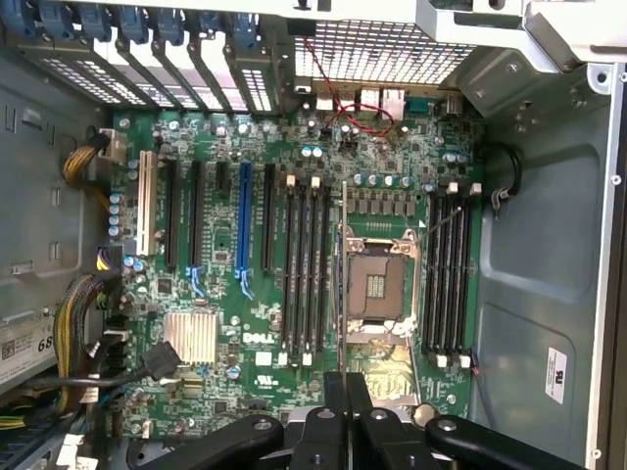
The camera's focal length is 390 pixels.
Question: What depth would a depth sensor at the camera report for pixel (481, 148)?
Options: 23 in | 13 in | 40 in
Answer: 13 in

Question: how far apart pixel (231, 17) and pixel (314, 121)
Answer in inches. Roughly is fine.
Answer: 5 in.

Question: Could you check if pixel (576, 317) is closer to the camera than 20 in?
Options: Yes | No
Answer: Yes

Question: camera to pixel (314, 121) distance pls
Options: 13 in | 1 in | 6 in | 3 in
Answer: 13 in

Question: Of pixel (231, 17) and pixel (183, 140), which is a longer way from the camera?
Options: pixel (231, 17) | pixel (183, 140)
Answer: pixel (183, 140)

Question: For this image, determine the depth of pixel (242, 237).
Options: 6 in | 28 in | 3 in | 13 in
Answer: 13 in

